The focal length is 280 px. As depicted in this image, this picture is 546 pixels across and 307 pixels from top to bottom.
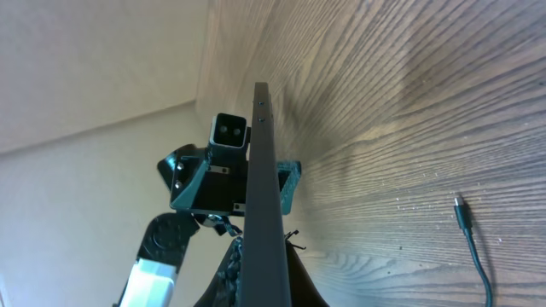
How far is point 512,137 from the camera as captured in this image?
0.649ft

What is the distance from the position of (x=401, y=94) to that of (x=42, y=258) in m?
0.97

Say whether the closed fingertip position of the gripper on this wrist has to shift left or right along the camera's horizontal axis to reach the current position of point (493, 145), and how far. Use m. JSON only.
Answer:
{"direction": "right", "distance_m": 0.171}

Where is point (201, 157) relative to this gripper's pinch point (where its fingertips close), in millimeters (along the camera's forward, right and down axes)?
(171, -66, -30)

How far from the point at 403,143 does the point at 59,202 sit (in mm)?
922

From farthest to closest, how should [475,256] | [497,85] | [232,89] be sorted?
[232,89] → [475,256] → [497,85]

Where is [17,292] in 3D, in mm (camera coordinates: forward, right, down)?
(726, -667, 372)

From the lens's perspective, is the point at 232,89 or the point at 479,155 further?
the point at 232,89

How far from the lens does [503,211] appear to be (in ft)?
0.73

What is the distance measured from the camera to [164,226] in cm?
35.3

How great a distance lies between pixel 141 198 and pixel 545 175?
0.93 meters

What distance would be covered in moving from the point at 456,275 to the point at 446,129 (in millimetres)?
161

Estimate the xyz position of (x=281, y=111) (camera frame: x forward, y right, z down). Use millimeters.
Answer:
(464, 19, -68)

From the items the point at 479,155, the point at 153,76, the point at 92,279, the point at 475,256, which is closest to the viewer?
the point at 479,155

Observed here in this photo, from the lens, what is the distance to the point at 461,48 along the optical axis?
204 mm

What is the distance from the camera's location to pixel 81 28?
480 millimetres

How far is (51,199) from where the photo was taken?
0.79 metres

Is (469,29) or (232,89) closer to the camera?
(469,29)

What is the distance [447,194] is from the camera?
0.26 metres

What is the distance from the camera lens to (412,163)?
28.0 centimetres

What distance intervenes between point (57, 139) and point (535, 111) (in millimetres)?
1013

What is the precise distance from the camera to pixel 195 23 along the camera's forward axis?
0.60m

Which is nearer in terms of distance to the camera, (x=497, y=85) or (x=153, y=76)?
(x=497, y=85)

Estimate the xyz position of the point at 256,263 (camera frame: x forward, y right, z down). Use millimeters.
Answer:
(63, -3, 25)

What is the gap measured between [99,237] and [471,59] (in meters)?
0.95

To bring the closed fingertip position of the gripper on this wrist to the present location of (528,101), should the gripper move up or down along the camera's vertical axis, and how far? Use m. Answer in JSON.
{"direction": "up", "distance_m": 0.068}

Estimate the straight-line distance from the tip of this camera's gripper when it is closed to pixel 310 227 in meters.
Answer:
0.46
